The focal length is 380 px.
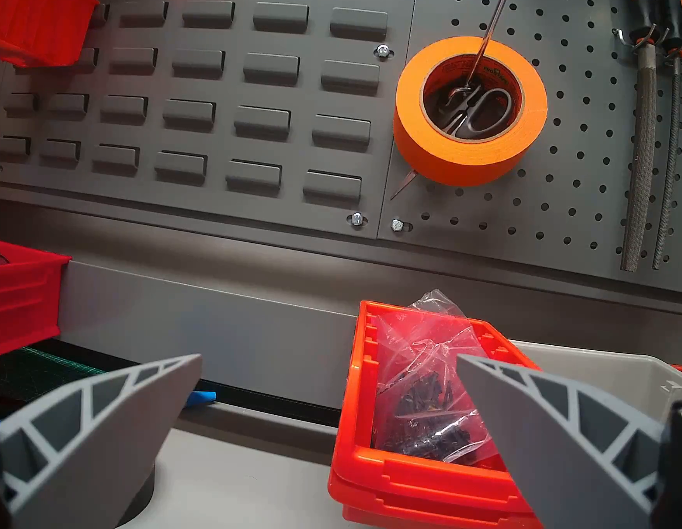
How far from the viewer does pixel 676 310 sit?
32.1 cm

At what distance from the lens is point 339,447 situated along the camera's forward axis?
159 millimetres

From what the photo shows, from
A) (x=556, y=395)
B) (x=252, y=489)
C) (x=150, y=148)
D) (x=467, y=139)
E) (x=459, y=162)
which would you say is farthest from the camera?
(x=150, y=148)

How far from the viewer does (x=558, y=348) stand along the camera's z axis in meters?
0.30

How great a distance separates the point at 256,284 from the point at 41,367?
294mm

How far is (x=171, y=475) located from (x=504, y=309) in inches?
13.04

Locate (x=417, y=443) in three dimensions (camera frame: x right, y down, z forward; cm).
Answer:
(3.9, 9.1, 18.8)

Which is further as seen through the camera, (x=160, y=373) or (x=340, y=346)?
(x=340, y=346)

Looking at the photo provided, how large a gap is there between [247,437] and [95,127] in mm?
354

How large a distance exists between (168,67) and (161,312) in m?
0.23

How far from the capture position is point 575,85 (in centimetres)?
31.0

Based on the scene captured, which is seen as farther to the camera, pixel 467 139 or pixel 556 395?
pixel 467 139

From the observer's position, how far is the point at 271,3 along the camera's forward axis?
0.32 m

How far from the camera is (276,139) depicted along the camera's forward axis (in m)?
0.34

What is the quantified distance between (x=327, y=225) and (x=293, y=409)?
224 millimetres

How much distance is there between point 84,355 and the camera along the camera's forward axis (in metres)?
0.44

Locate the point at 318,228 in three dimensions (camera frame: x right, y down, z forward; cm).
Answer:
(-2.0, -3.2, 34.0)

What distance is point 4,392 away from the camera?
0.34m

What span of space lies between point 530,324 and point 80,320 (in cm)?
42.8

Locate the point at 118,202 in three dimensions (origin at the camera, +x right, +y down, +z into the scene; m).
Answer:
(-0.224, -0.063, 0.359)

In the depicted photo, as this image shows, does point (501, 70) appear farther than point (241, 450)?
No

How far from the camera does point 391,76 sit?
32.5 cm

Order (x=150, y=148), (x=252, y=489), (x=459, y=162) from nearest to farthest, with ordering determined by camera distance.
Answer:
1. (x=459, y=162)
2. (x=252, y=489)
3. (x=150, y=148)
